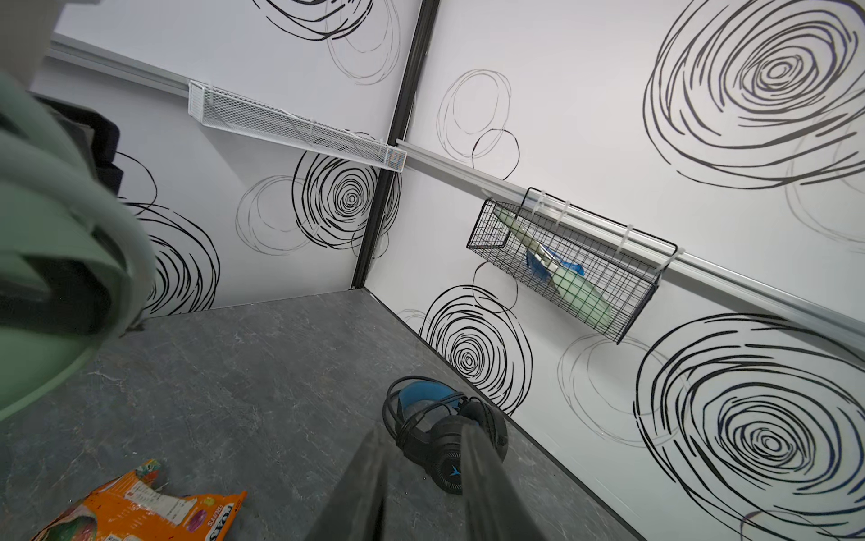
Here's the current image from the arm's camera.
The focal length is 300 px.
Is the orange packet at pixel [124, 511] closer to the right or left edge of the photo?
left
Would a gripper moving from the black headphones to the orange packet at pixel [124, 511] need to go leftward in the frame?
yes
When rendering a z-buffer whose values increase with distance from the camera, which has the larger value, the orange packet at pixel [124, 511] or the black headphones?
the black headphones
If someone denied that the black headphones is nearer the camera than the orange packet at pixel [124, 511], would they be wrong or right?
right
